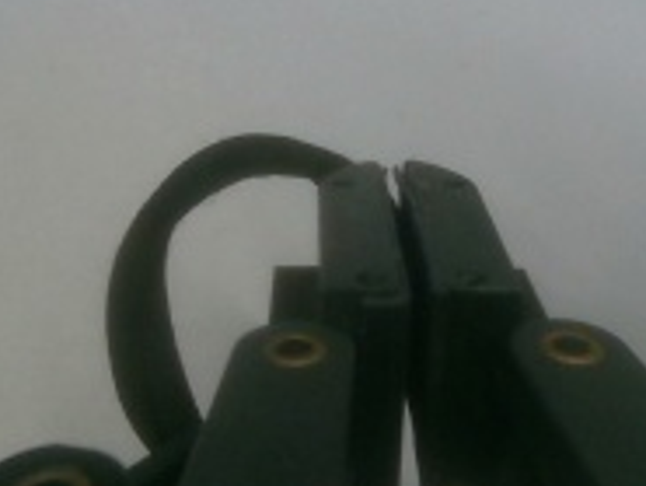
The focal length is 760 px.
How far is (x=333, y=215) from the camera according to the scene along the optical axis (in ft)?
0.299

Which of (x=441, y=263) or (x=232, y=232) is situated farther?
(x=232, y=232)

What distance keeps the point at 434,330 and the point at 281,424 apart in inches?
0.84

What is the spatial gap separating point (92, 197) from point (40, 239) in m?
0.015

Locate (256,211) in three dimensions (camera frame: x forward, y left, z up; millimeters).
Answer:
(177, 15, 8)

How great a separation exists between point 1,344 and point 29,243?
0.081 feet

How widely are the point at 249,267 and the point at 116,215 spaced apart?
35 mm

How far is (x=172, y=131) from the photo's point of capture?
189 millimetres

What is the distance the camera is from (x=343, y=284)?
0.077 meters

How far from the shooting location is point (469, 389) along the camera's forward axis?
77 mm

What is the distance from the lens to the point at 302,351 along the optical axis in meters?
0.072

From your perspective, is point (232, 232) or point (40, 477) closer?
point (40, 477)

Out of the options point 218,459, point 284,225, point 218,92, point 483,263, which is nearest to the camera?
point 218,459

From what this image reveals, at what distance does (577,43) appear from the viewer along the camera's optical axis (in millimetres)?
197

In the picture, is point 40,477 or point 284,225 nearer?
point 40,477

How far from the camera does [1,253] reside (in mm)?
175

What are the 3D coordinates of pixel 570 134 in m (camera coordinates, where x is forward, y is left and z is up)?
(0.183, -0.060, 0.027)

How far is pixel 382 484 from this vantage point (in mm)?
80

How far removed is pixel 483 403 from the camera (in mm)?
77

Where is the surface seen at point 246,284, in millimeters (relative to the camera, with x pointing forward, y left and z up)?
(168, 17, -9)

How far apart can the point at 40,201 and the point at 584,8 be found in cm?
15.1

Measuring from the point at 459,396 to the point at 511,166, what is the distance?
0.368 feet

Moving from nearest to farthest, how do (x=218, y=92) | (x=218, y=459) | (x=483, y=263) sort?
(x=218, y=459)
(x=483, y=263)
(x=218, y=92)
